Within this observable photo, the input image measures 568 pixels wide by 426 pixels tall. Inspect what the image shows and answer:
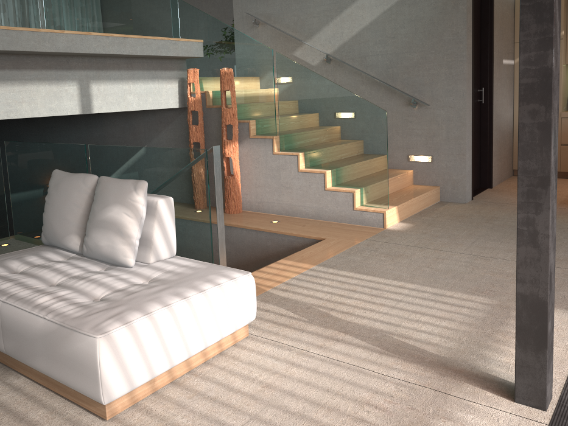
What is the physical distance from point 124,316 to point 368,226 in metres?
3.30

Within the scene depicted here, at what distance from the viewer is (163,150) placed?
3795mm

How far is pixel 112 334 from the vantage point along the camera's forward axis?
225 centimetres

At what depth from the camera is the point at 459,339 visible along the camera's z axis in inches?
115

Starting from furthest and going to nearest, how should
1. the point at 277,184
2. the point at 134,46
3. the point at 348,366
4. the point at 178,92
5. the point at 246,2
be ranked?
the point at 246,2, the point at 178,92, the point at 277,184, the point at 134,46, the point at 348,366

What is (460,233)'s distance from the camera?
490cm

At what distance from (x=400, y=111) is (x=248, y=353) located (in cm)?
425

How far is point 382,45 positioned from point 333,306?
393cm

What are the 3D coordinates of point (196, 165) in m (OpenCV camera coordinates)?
(-0.59, -0.32, 3.63)

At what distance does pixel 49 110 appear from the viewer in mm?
4968

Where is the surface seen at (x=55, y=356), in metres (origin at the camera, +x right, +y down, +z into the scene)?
(-0.99, 0.62, 2.39)

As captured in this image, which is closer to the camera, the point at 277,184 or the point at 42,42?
the point at 42,42

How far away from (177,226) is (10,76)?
2247mm

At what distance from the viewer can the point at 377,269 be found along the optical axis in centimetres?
406

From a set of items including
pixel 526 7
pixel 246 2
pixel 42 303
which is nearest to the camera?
pixel 526 7

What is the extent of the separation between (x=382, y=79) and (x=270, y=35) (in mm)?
1785

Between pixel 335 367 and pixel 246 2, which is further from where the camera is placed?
pixel 246 2

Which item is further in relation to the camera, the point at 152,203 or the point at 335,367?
the point at 152,203

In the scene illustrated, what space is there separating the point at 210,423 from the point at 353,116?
3.57 meters

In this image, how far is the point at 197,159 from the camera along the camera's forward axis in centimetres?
361

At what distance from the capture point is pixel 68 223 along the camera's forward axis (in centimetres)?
335

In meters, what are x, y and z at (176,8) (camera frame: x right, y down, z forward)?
(-1.23, -2.34, 5.95)

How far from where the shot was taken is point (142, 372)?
2383 millimetres
